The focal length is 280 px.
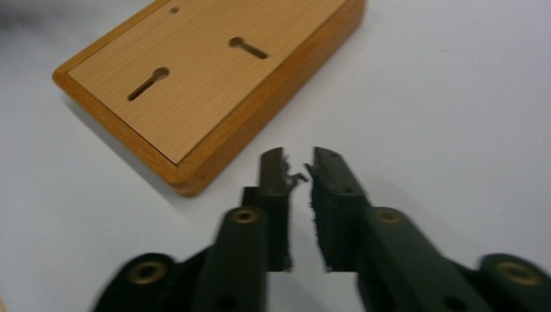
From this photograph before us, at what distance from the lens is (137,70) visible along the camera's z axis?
16.3cm

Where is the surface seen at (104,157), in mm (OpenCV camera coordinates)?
(-99, 1, 163)

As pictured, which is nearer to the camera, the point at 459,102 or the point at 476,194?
the point at 476,194

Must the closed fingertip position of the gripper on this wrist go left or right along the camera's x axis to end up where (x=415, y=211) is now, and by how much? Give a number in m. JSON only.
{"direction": "right", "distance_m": 0.058}

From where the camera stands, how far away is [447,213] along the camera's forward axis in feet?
0.432

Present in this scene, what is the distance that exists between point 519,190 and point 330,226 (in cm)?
11.7

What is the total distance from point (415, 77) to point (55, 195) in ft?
0.715

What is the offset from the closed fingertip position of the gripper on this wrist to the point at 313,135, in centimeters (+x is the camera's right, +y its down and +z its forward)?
(1.3, -1.8, 4.6)

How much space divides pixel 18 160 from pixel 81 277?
0.286 ft

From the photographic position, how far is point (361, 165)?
147mm

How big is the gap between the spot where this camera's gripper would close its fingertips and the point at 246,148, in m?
0.053

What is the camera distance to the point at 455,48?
0.591 ft

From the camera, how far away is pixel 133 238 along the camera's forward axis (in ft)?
0.456

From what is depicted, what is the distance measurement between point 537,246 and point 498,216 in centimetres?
1.7

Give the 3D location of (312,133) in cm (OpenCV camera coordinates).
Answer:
(2.1, -1.3, 15.9)

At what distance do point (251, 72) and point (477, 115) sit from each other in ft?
0.418

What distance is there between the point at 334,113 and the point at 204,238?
0.321 ft

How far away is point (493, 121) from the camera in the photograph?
0.501 ft

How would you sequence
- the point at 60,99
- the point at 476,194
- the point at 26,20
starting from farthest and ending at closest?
the point at 26,20 > the point at 60,99 > the point at 476,194

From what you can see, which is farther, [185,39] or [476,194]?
[185,39]

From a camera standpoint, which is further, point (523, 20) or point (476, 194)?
point (523, 20)

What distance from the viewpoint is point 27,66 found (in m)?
0.201

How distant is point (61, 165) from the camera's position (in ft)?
0.530

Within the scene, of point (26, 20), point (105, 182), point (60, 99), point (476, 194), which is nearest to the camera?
point (476, 194)

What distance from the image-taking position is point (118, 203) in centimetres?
14.9

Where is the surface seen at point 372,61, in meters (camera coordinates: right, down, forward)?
(0.062, -0.060, 0.180)

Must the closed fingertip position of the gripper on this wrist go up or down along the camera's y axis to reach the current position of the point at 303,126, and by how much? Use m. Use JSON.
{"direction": "up", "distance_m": 0.023}
